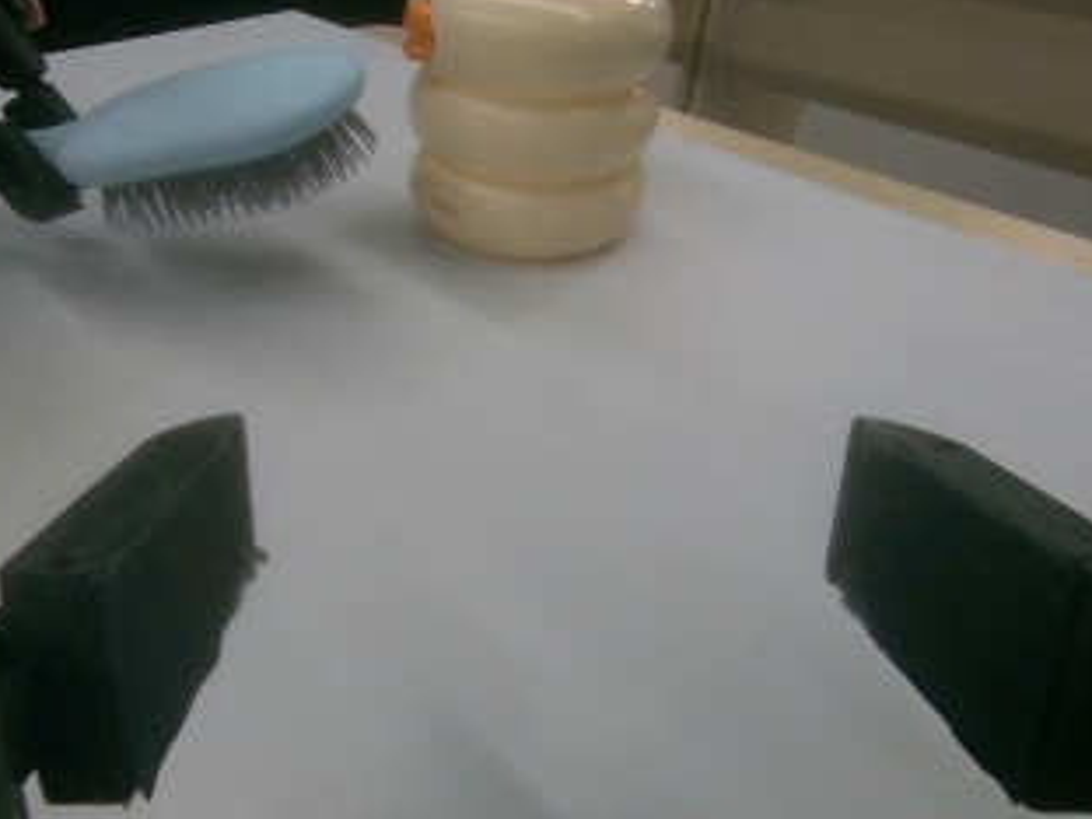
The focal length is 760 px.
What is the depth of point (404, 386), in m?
0.26
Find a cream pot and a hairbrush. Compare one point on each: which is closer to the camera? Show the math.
Cream pot: pixel (530, 131), depth ≈ 28.1 cm
Hairbrush: pixel (204, 117), depth ≈ 25.3 cm
Comparison: 25.3 < 28.1
Closer: hairbrush
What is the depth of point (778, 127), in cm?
169.3
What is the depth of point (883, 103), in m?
1.51
